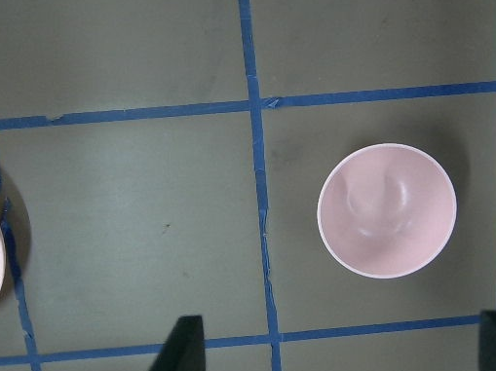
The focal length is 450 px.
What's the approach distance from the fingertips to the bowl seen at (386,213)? Something like 27.6 centimetres.
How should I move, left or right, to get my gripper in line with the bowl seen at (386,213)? Easy: right.
